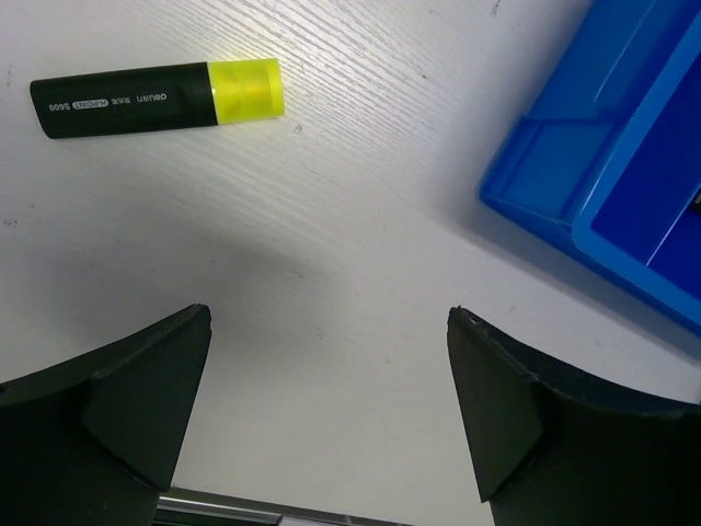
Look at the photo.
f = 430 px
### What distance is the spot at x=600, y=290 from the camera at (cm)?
33.1 cm

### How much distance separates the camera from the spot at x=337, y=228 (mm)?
248 mm

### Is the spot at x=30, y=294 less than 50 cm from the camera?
yes

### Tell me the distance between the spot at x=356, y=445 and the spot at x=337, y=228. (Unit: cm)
16.5 cm

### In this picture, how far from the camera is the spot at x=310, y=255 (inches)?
9.8 in

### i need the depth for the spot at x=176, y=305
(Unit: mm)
235 mm

